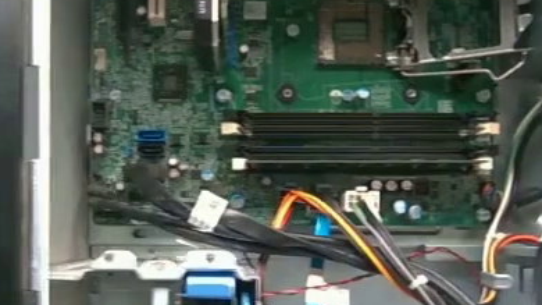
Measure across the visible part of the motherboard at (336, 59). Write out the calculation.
Physical size ≈ 23.1 cm
Endpoints: (93, 59), (488, 59)
Apparent size = 488 - 93 = 395 px
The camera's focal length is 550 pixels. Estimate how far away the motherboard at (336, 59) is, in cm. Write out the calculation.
Distance from the camera = focal length * physical size / apparent size = 550 * 23.1 / 395 = 32.2 cm
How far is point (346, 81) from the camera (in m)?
0.334
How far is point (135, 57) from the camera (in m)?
0.337
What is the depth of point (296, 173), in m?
0.330
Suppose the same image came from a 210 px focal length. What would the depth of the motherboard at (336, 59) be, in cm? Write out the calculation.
Distance from the camera = focal length * physical size / apparent size = 210 * 23.1 / 395 = 12.3 cm
